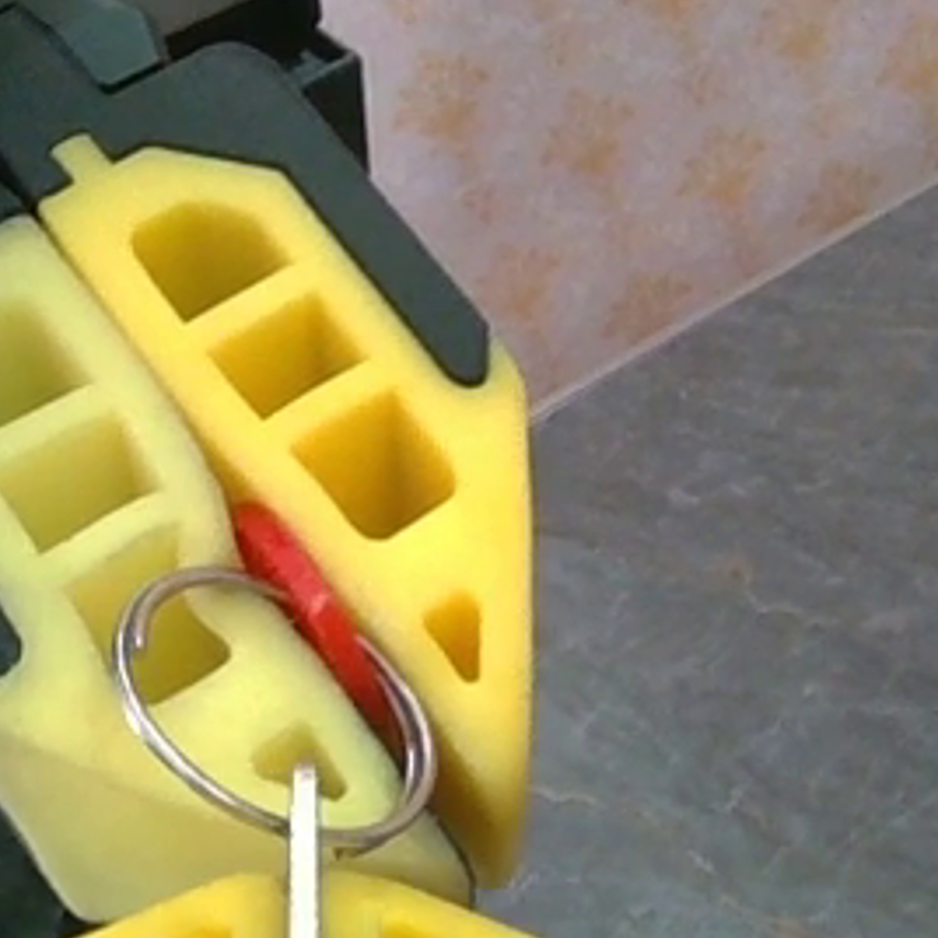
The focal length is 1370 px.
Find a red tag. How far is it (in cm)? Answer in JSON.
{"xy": [274, 554], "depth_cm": 10.3}
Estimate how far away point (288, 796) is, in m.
0.095
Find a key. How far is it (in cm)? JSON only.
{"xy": [306, 845], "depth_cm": 8.5}
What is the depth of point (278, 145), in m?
0.119
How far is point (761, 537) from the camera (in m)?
0.607
